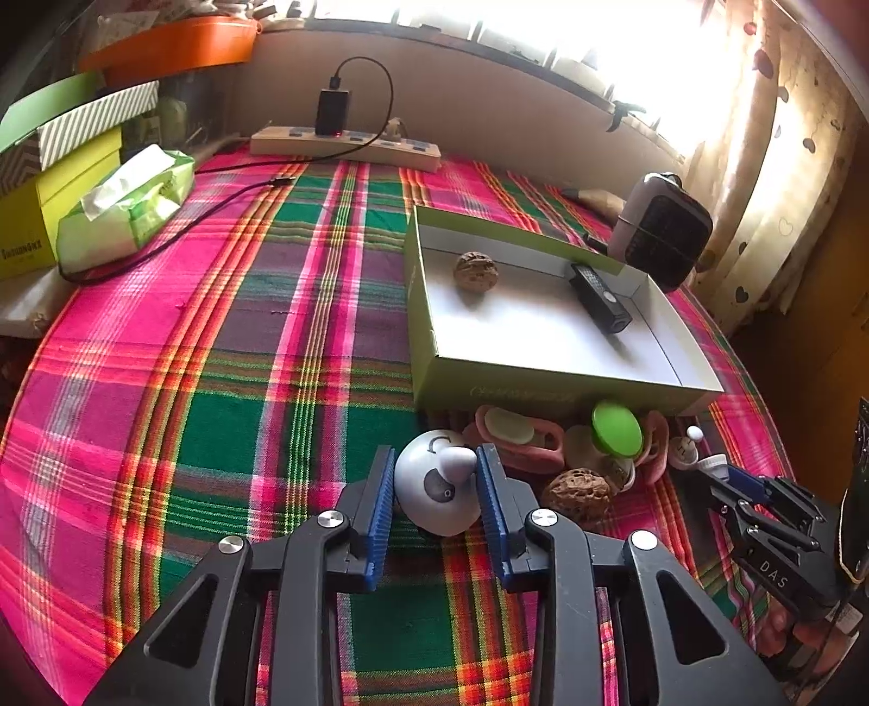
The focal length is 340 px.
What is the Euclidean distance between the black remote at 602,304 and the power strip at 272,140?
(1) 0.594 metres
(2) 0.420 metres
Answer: 2
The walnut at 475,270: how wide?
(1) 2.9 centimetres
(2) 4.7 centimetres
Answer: 1
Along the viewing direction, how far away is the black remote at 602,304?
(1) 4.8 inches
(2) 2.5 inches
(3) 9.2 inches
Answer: 3
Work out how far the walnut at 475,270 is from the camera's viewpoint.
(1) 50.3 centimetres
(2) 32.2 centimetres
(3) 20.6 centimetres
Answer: 3
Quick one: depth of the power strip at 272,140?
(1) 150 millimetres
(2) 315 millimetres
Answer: 2
